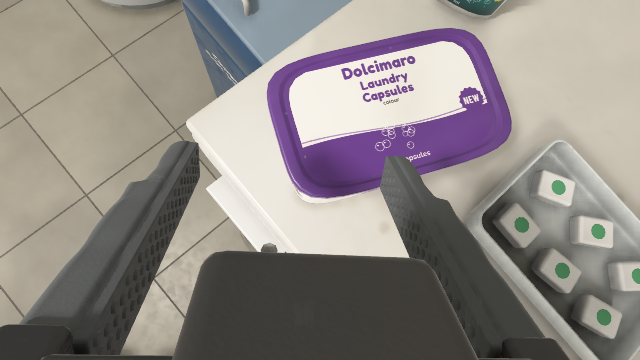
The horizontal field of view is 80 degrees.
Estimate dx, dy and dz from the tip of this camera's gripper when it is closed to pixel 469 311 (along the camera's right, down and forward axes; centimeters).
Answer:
(4.7, 3.7, -7.8)

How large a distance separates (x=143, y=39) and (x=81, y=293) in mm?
1402

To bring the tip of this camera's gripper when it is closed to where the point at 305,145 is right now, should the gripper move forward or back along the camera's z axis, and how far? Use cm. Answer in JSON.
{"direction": "forward", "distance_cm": 10.6}

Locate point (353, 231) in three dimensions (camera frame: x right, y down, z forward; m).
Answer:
(0.034, 0.052, 0.385)

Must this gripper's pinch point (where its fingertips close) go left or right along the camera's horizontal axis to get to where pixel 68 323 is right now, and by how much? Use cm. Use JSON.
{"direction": "left", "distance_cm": 3.7}

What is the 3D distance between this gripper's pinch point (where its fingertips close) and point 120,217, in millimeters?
78

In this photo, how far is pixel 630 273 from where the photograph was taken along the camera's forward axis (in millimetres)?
390

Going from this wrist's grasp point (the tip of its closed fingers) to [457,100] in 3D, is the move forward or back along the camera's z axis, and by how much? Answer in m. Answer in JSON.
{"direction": "forward", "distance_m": 0.127}

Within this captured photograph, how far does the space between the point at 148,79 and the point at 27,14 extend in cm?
44.4

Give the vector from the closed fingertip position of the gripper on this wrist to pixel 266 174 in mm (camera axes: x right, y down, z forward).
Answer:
(-42, 1, 217)

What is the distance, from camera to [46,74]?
1.215m

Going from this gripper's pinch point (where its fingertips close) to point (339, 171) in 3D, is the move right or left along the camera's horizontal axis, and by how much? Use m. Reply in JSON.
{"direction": "right", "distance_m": 0.026}

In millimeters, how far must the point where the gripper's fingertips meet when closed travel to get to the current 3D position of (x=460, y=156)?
166

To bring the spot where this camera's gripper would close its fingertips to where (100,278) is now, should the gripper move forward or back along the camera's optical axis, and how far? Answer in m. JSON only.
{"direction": "back", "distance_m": 0.083}

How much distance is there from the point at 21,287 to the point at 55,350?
1.344 metres

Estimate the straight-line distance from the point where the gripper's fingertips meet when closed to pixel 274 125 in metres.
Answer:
0.112

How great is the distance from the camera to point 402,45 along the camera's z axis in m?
0.298

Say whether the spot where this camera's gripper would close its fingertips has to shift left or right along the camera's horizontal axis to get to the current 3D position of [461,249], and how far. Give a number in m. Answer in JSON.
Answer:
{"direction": "right", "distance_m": 0.052}

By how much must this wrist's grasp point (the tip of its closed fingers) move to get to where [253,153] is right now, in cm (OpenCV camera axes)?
(-5.6, -2.1, 21.9)

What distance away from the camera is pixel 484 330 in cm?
8.4
